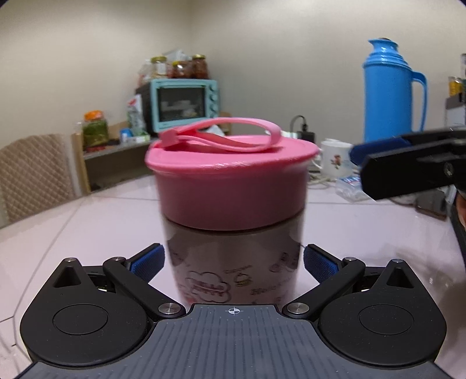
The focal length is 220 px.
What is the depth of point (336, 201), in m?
0.370
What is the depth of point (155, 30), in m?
1.091
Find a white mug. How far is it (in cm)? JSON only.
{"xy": [335, 160], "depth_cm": 44.2}
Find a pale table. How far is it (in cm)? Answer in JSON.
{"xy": [87, 222], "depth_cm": 32.5}
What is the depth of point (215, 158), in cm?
8.5
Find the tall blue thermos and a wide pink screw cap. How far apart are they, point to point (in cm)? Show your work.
Tall blue thermos: pixel (390, 93), depth ≈ 33.2 cm
Wide pink screw cap: pixel (230, 187), depth ≈ 7.9 cm
Offset across the image ≈ 38.0 cm
Depth offset = 33.2 − 7.9 = 25.3 cm
Total distance = √(offset across the image² + depth offset²) = √(38.0² + 25.3²) = 45.7 cm
